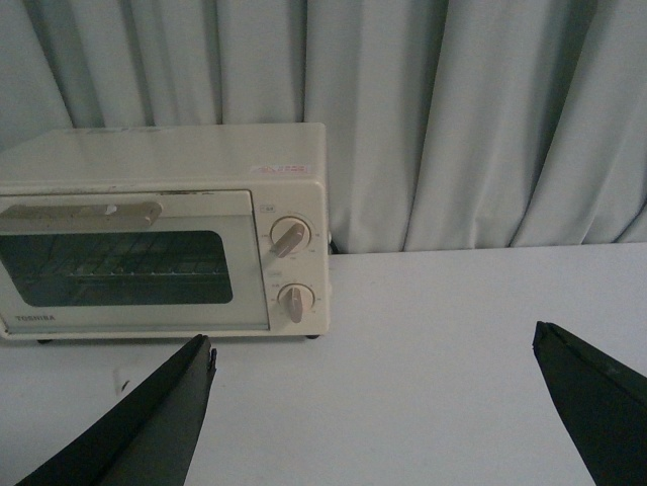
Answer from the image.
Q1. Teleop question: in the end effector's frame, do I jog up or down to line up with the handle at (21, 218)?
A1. Move down.

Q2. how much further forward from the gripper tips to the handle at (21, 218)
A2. About 22.2 centimetres along the axis.

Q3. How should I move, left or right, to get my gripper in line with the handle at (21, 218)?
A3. I'm going with left.

